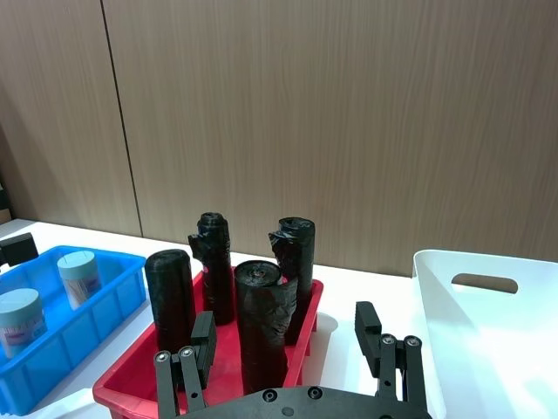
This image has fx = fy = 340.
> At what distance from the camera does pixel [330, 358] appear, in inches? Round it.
17 in
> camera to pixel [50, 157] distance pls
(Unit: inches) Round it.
30 in
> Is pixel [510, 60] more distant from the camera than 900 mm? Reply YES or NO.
NO
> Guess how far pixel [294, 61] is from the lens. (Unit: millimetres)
534 mm
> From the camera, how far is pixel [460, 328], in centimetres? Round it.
47 cm
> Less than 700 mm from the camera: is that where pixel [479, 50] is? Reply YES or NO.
YES
